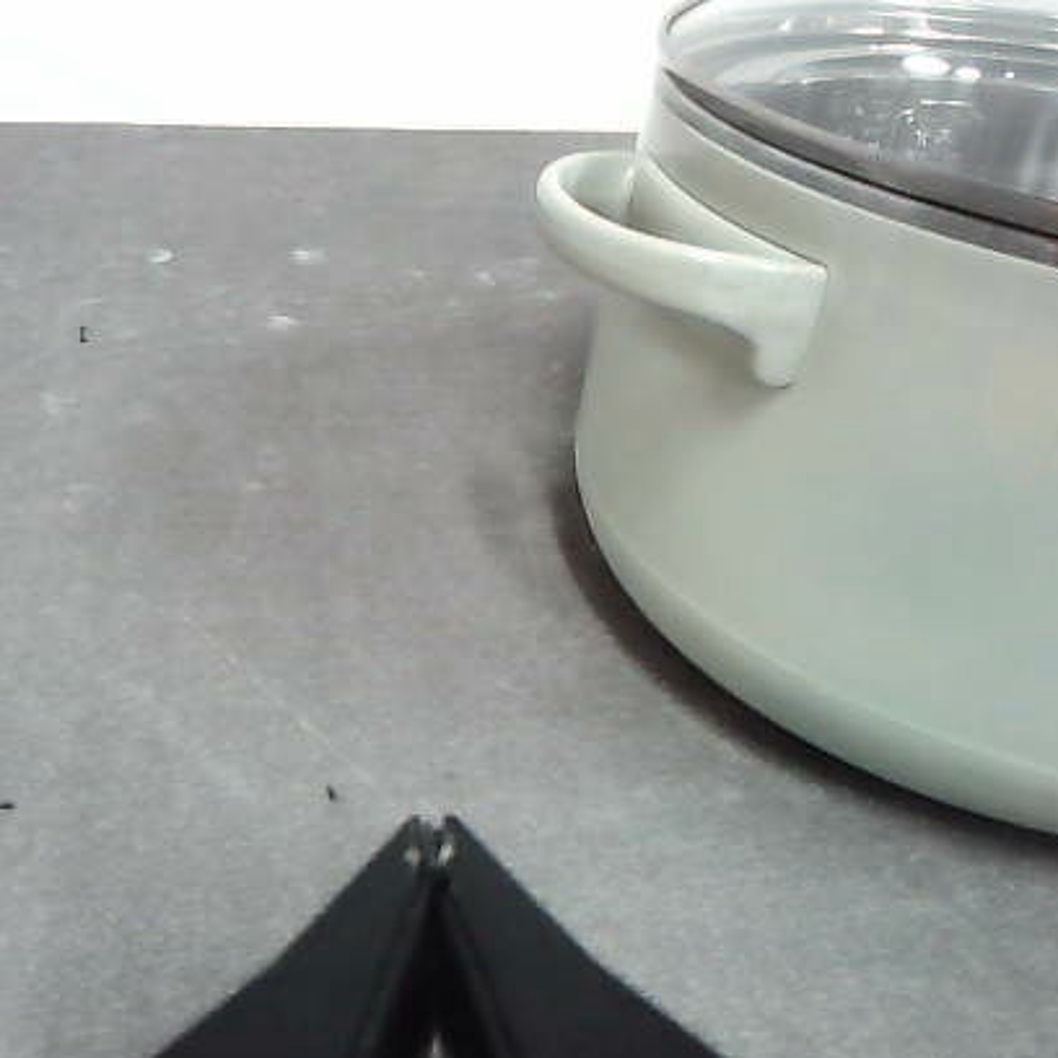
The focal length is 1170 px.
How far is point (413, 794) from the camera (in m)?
0.274
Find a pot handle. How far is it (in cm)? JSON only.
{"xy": [761, 291], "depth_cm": 22.1}
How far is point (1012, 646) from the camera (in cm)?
22.7
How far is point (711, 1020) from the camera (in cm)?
23.2
